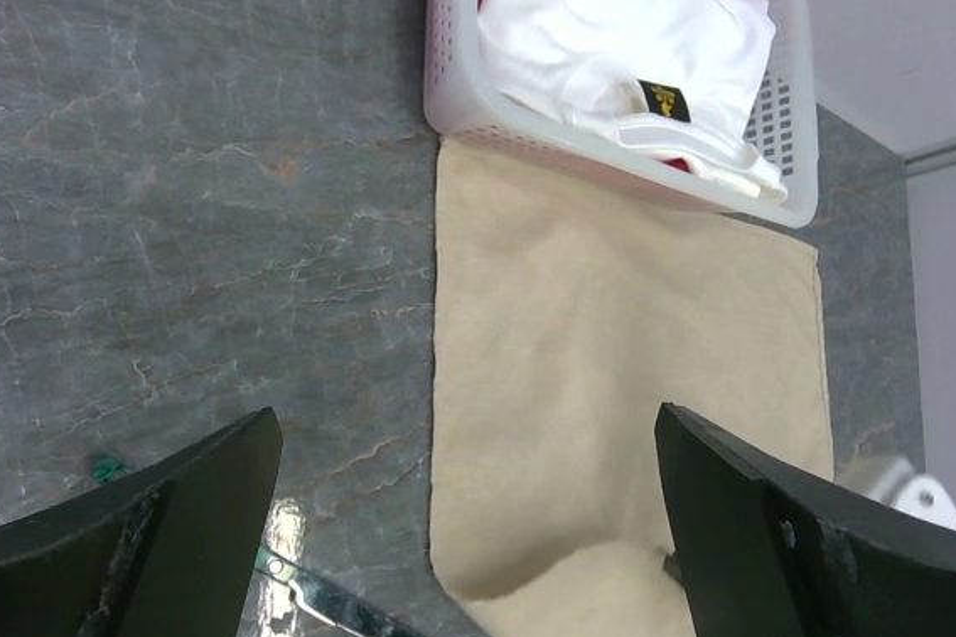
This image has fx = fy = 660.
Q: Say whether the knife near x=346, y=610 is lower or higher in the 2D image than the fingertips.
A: The knife near x=346, y=610 is lower in the 2D image.
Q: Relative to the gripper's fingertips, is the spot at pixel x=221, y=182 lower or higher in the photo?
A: In the photo, the spot at pixel x=221, y=182 appears higher than the gripper's fingertips.
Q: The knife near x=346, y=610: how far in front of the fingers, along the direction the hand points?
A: Approximately 39 mm.
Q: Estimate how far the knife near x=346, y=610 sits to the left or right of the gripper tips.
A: From here, 70 mm to the left.
